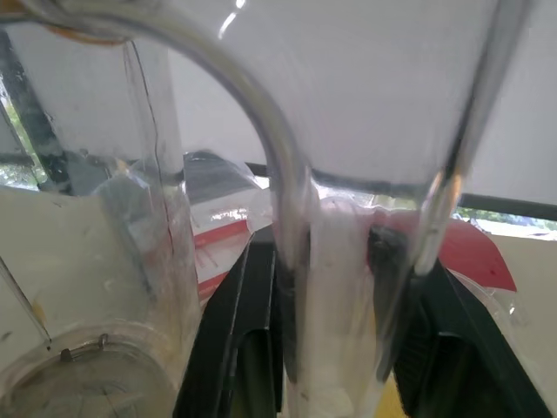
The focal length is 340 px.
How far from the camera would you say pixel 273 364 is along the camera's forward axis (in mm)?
63

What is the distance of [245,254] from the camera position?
0.072 metres

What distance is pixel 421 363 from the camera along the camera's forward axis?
0.214 feet

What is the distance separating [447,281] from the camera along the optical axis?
0.071m
